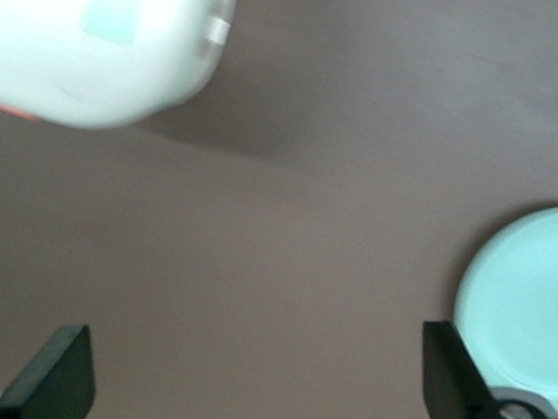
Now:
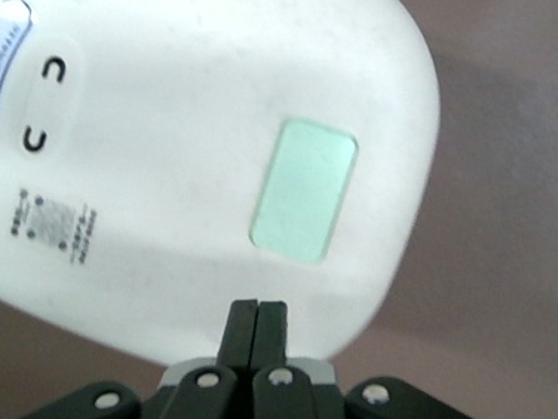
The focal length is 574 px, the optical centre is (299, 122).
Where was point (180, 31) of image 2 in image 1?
out of view
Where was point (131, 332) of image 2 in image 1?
[17, 94]
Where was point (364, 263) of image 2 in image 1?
[157, 48]
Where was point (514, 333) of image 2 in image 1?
[318, 150]
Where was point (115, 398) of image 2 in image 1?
on the gripper
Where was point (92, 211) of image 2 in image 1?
out of view
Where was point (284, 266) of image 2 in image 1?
[107, 48]
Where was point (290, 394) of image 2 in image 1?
on the gripper
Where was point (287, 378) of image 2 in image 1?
on the gripper
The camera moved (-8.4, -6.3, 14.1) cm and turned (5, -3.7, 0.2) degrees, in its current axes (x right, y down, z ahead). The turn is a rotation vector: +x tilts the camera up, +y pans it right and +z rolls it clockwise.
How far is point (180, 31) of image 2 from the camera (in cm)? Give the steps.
Same point in image 1: out of view, so can't triangulate
Depth by eye ≈ 19.6 cm
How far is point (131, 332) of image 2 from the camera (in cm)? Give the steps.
Same point in image 1: (17, 94)
Lens distortion: small
With the camera's turn undone = (17, 94) rotated by (-5, 3.7, -0.2) degrees = (62, 145)
Disparity in y = 145 - 332 = -187 px
Pixels from centre = 145 - 122 = 23 px
Depth = (focal length × move down - pixels from centre × move ahead) / disparity = (574 × (-6.3) - 23 × 14.1) / (-187) = (-3616.2 - 324.3) / (-187) = -3940.5 / (-187) = 21.1 cm
